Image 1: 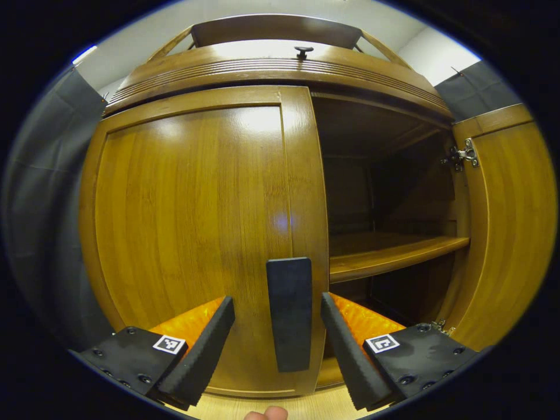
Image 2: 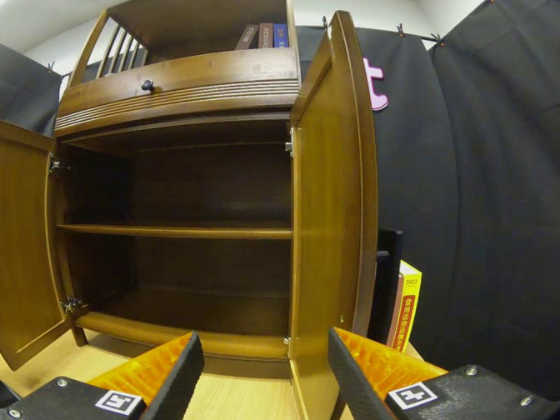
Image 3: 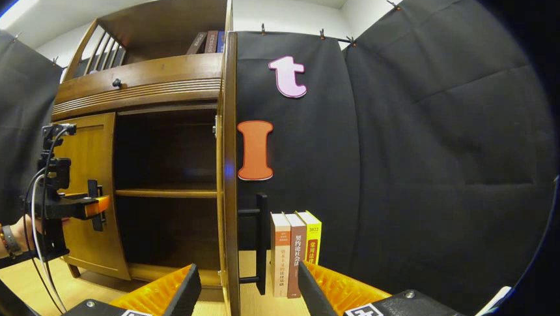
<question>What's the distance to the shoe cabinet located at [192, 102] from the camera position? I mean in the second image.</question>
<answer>Approximately 0.453 m</answer>
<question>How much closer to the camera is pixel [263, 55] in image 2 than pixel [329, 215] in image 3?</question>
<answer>0.603 m</answer>
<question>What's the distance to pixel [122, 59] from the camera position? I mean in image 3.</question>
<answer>Approximately 0.761 m</answer>
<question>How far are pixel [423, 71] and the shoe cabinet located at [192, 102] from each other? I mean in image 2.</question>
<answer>Approximately 1.095 m</answer>
